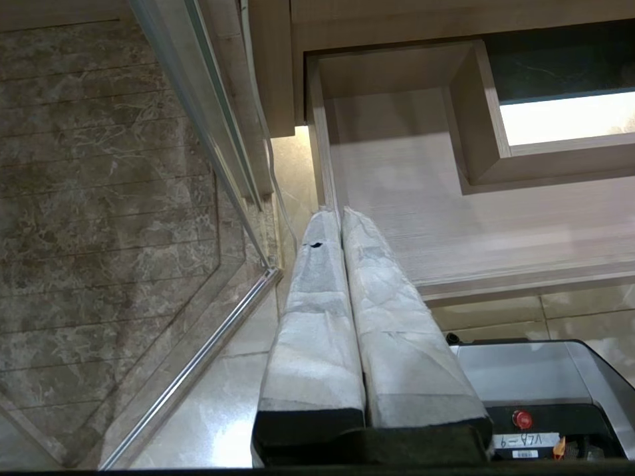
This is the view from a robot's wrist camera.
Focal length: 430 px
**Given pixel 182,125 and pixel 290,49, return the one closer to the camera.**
pixel 290,49

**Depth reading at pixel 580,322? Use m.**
approx. 0.958 meters

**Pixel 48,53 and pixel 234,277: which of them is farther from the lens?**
pixel 48,53

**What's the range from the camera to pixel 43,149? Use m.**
approx. 1.018 meters

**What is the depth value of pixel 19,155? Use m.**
approx. 1.014 meters

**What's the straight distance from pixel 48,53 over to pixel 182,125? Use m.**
approx. 0.419 meters

